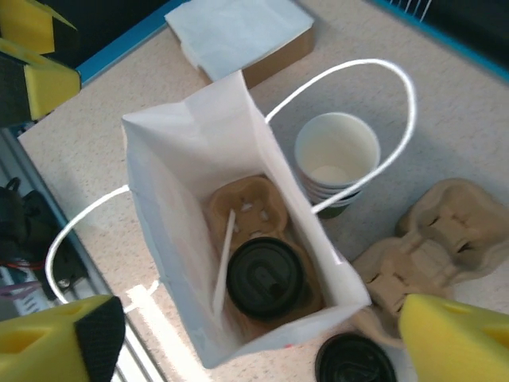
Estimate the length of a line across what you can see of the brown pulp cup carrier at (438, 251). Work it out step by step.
True size ~ 21.8 cm
Edges: (358, 328), (494, 198)
Size in pixels = sqrt((494 - 358)**2 + (328 - 198)**2) = 188 px
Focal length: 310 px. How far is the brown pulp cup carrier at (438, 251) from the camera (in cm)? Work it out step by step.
Distance = focal length * true size / size in pixels = 310 * 21.8 / 188 = 35.9 cm
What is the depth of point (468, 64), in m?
0.541
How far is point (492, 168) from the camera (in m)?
0.473
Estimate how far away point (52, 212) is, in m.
0.544
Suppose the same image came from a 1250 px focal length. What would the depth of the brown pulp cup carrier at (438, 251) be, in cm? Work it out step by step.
Distance = focal length * true size / size in pixels = 1250 * 21.8 / 188 = 144.9 cm
